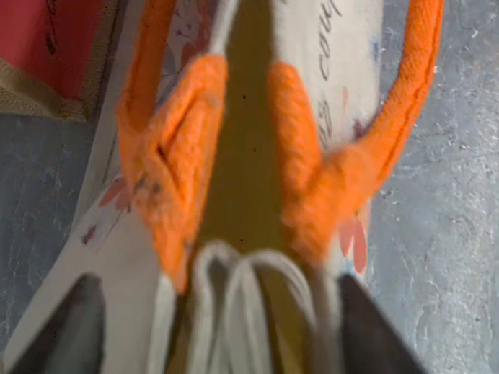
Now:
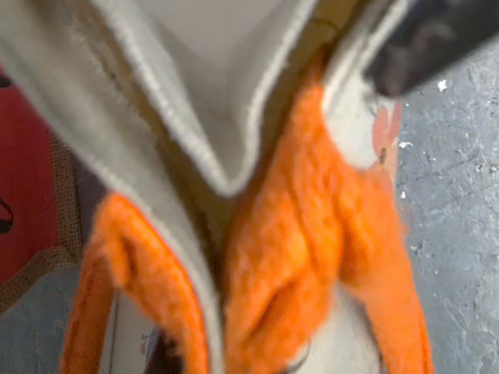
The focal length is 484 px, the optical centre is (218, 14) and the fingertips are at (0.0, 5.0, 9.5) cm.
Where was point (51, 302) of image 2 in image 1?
[50, 151]
